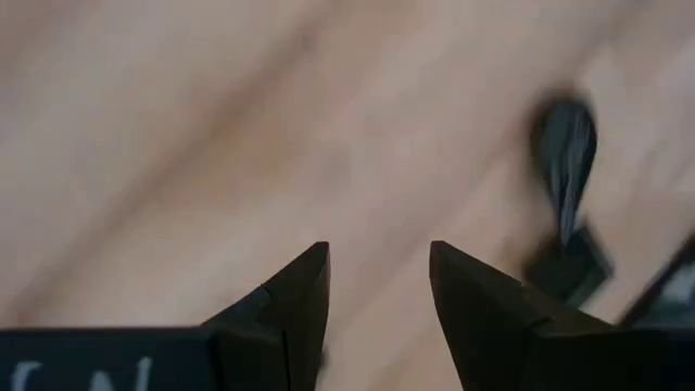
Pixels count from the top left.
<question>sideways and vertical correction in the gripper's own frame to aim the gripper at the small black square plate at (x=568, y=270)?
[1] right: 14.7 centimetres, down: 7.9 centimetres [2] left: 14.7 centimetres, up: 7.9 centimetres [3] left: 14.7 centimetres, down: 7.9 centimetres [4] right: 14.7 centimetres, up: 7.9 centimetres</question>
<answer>[1]</answer>
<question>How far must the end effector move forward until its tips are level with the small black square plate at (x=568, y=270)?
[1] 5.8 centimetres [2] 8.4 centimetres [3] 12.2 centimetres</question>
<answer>[3]</answer>
